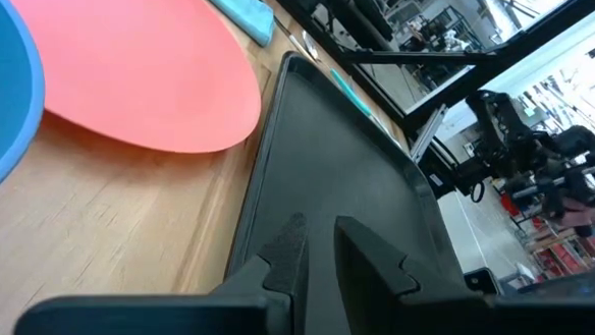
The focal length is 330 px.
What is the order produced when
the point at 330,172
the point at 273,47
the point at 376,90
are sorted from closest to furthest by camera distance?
the point at 330,172 → the point at 273,47 → the point at 376,90

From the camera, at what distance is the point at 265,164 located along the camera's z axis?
0.903 ft

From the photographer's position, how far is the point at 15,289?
134mm

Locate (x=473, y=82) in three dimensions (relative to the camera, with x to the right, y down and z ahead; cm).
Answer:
(39.2, -18.8, 73.9)

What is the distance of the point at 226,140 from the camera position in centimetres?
25.9

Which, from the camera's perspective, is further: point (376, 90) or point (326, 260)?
point (376, 90)

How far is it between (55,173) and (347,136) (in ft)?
1.24

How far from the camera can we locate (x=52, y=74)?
0.20 m

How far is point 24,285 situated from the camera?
0.14 metres

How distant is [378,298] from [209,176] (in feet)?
0.65

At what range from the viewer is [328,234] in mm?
315

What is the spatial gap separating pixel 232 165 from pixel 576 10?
2.479 ft

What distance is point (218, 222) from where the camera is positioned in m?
0.23

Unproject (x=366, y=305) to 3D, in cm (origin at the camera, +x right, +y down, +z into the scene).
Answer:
(1.6, 3.2, 7.7)

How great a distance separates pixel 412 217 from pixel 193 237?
37.5 cm

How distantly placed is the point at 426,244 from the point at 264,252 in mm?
451

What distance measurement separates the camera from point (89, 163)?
18.5 cm

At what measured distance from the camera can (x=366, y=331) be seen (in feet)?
0.25

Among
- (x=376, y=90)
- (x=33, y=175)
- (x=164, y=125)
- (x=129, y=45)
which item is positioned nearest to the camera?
(x=33, y=175)

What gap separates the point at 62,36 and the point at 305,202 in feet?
0.74

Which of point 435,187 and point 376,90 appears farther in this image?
point 435,187

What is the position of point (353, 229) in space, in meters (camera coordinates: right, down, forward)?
(0.015, 0.017, 0.092)

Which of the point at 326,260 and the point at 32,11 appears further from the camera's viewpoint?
the point at 326,260
